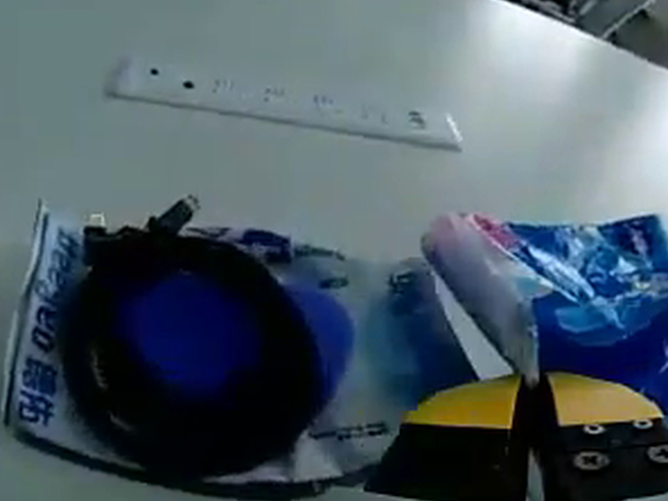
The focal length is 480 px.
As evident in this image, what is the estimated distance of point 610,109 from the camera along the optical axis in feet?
1.892

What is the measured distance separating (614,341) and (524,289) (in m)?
0.031

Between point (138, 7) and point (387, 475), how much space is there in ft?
1.533

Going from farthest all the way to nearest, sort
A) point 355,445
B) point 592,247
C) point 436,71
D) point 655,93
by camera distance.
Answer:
1. point 655,93
2. point 436,71
3. point 355,445
4. point 592,247

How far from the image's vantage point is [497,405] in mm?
97

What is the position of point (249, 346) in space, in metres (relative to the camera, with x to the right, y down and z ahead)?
(-0.038, 0.040, 0.201)

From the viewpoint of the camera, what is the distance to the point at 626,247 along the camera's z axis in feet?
0.499

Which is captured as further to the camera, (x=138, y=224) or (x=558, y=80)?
(x=558, y=80)

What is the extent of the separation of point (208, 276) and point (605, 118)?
22.30 inches

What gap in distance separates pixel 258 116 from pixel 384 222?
0.411ft

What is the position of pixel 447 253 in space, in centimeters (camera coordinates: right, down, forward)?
(3.5, 0.1, 14.6)

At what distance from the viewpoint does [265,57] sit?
0.402 m

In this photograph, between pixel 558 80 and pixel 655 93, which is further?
pixel 655 93

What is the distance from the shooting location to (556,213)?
357mm

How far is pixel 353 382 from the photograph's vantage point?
21.2cm

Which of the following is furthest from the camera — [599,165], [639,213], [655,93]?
[655,93]

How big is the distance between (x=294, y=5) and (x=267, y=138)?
26.4 centimetres

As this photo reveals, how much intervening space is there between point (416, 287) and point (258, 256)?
0.083m

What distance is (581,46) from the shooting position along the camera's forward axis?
0.795 meters

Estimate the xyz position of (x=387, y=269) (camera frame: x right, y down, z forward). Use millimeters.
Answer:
(28, 10, 257)

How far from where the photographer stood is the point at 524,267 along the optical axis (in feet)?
0.428

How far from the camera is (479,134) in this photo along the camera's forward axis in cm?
41.3

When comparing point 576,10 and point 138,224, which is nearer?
point 138,224
